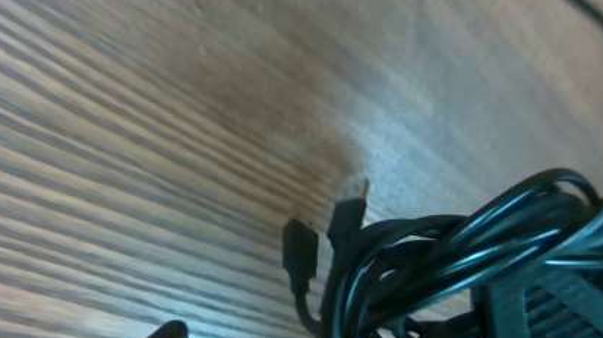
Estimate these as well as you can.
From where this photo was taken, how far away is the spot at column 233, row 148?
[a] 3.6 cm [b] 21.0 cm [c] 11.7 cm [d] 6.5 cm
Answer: b
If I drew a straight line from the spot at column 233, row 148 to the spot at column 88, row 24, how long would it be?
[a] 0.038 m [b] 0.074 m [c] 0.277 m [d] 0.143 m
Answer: b
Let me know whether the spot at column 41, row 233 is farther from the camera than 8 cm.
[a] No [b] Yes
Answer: b
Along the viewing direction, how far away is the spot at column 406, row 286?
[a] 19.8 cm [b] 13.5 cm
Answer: b
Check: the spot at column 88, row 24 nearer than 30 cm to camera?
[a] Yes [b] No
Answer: a
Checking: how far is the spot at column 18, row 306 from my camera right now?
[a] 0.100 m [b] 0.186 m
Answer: b
